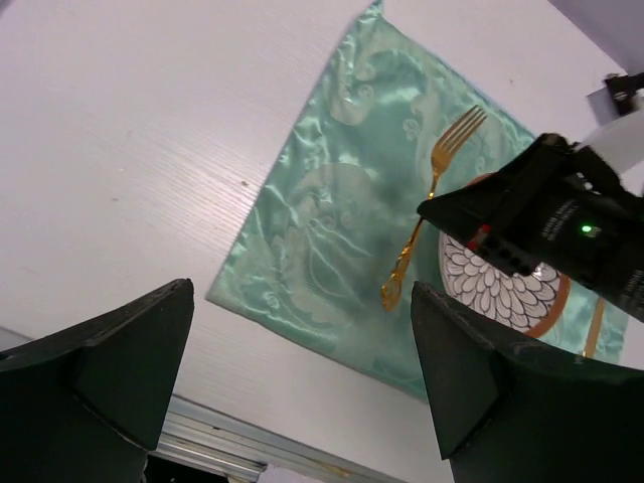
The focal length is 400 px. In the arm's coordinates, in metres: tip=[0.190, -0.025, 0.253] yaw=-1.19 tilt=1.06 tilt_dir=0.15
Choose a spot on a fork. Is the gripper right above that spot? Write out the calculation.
Fork: pixel (448, 151)
Where the gripper would land: (209, 293)
Gap right in the image ≈ 0.201 m
Gap up in the image ≈ 0.135 m
Image right, in the arm's axes = (cos(yaw), sin(yaw)) = (cos(-1.19), sin(-1.19)) = (0.372, -0.928)
Image up, in the arm's axes = (-sin(yaw), cos(yaw)) = (0.928, 0.372)
Move = gap right × image right + gap up × image up = 0.201 × (0.372, -0.928) + 0.135 × (0.928, 0.372) = (0.200, -0.136) m
Target = tip + move = (0.190, -0.025) + (0.200, -0.136) = (0.390, -0.161) m
Distance to move = √(0.200² + (-0.136)²) = 0.242 m
Lined up (within 0.02 m)? 0.242 ≥ 0.02, so no
